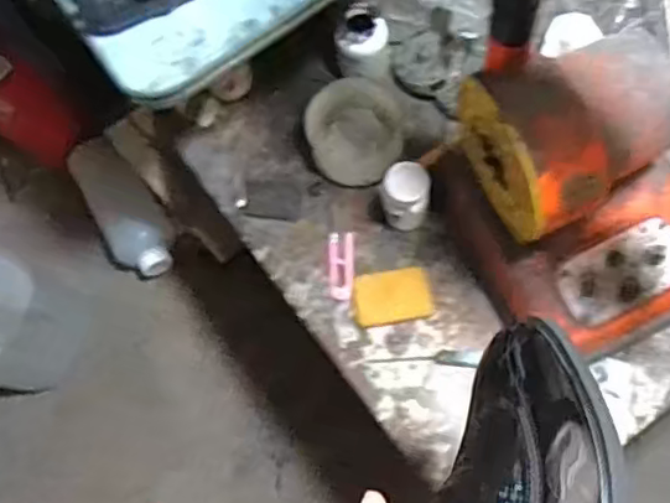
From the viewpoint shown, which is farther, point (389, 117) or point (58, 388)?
point (58, 388)

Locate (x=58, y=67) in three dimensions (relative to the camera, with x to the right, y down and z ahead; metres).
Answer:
(-0.365, -0.246, 1.040)

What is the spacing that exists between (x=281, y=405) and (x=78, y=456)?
28.1 centimetres

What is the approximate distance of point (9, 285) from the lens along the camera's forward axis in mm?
928

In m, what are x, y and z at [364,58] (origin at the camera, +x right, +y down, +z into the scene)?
(0.030, -0.187, 0.720)

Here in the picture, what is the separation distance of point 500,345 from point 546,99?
0.637ft

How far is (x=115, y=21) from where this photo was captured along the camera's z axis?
613 millimetres

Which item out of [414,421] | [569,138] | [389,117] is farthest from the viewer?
[389,117]

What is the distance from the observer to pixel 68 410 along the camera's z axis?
1.07m

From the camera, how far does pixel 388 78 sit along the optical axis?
757mm

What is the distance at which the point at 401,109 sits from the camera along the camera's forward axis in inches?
29.47

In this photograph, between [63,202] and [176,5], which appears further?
[63,202]

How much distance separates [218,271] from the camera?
1104 mm

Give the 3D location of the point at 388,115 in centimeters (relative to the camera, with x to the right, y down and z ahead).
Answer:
(5.5, -13.7, 74.3)

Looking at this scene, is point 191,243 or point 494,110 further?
point 191,243

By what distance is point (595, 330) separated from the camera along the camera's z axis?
610 mm

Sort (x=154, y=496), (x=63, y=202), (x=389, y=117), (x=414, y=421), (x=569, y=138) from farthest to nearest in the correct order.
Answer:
1. (x=63, y=202)
2. (x=154, y=496)
3. (x=389, y=117)
4. (x=414, y=421)
5. (x=569, y=138)

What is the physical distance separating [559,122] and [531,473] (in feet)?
0.90

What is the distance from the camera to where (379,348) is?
68.9 centimetres

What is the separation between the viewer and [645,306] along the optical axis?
61.1cm

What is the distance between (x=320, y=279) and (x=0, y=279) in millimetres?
425

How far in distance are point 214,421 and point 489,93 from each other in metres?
0.72

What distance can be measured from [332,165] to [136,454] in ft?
1.86
